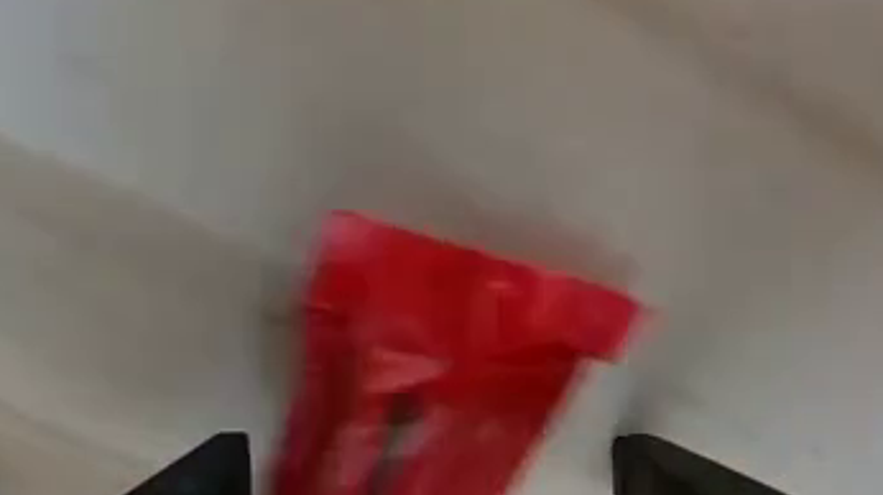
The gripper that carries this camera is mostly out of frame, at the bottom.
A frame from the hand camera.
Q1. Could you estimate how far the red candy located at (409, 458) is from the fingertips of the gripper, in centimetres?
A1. About 1 cm.

